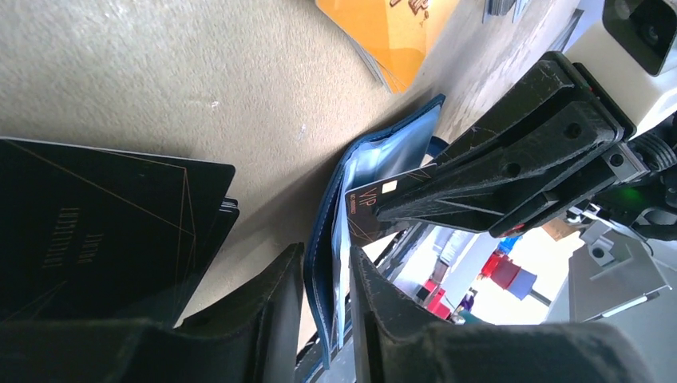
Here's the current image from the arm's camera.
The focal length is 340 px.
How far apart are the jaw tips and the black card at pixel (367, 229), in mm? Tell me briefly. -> 75 mm away.
